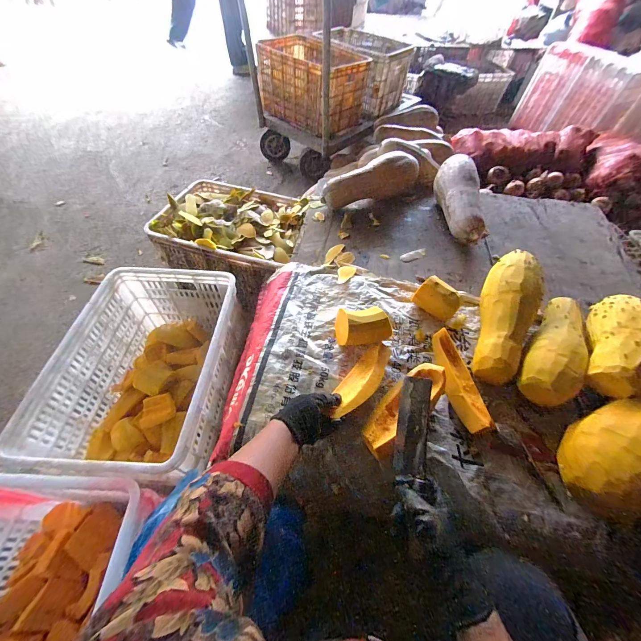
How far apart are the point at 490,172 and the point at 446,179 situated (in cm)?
102.8

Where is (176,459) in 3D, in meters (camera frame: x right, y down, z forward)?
(-0.260, 0.251, 0.529)

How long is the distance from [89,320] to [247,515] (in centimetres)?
67.4

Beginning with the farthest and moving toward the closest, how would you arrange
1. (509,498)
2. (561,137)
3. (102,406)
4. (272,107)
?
(561,137) > (272,107) > (102,406) > (509,498)

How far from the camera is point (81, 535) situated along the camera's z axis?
0.615m

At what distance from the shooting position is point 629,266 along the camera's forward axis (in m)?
0.953

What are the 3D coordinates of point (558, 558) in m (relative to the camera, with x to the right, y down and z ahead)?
(0.371, 0.372, 0.463)

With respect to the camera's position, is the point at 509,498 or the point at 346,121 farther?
the point at 346,121

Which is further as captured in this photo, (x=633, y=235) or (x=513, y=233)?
(x=633, y=235)

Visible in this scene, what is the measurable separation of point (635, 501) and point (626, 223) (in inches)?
85.44

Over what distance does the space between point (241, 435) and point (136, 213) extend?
133.5 centimetres

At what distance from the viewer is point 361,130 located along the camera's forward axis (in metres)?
1.755

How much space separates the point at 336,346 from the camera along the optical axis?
652mm

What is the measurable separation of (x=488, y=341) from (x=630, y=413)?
23.1 centimetres

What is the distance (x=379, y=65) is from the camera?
1.583 m

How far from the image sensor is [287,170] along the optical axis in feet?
5.663

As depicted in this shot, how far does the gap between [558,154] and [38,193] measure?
2.728 meters

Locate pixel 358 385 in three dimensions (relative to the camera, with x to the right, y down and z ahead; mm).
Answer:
(71, 123, 560)

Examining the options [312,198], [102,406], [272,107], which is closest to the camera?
[102,406]

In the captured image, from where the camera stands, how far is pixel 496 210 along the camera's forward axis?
1.104 metres

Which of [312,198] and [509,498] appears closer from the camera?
[509,498]

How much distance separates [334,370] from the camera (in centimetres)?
62.0

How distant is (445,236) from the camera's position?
0.916 m
